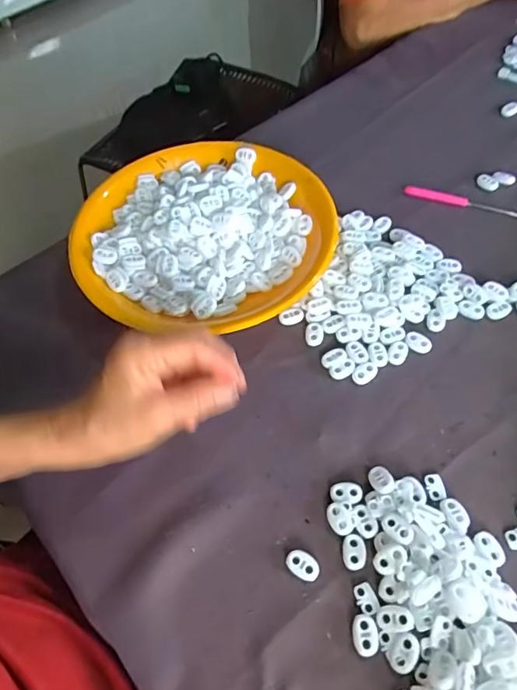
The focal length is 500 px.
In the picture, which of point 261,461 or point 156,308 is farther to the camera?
point 156,308

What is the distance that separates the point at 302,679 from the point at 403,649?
0.06 metres

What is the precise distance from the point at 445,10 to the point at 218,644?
0.84 m

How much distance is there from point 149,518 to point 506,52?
732mm

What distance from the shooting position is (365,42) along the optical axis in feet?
2.48

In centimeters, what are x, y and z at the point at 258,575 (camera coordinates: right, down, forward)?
(0.0, 15.4, 33.5)

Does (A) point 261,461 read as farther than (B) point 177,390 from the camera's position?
Yes

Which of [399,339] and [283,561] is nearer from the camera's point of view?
[283,561]

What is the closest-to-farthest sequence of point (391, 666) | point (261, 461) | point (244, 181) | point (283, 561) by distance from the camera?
point (391, 666) → point (283, 561) → point (261, 461) → point (244, 181)

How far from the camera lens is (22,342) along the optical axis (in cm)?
46.4

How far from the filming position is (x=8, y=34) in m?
2.14

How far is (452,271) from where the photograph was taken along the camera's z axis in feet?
1.52

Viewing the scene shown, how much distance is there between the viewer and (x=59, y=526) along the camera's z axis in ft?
1.15

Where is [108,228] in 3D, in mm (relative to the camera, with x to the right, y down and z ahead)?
(-143, -111, 479)

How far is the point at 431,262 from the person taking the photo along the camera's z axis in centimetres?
47.1

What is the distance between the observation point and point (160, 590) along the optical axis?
0.33 meters

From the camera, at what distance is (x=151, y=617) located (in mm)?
324

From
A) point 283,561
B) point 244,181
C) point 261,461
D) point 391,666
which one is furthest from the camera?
point 244,181

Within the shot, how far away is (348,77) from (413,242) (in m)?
0.32

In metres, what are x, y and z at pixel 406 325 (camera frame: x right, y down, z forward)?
(0.130, -0.017, 0.437)

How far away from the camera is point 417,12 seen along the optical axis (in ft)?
2.38

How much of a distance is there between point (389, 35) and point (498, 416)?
2.060ft

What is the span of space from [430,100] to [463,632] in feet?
1.89
